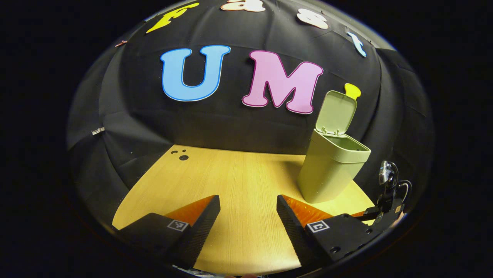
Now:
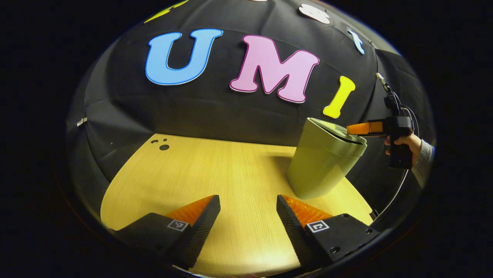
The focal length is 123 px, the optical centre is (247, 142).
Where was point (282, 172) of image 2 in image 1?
[292, 178]
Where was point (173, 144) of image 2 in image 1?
[192, 155]
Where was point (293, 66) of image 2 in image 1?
[298, 78]
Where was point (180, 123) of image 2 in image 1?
[198, 135]
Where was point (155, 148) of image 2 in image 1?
[174, 158]
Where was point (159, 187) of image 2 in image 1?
[179, 192]
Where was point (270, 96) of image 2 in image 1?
[280, 109]
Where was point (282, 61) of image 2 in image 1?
[288, 74]
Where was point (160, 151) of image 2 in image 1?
[180, 161]
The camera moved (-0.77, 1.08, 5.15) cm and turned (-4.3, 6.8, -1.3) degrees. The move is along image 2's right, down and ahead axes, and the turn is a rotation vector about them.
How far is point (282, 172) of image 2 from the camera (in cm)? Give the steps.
Match in image 1: (292, 178)
Lens distortion: too large to triangulate
Estimated depth ~ 51.0 cm
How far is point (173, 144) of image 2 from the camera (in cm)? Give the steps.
Match in image 1: (192, 155)
Lens distortion: too large to triangulate
Estimated depth ~ 55.5 cm
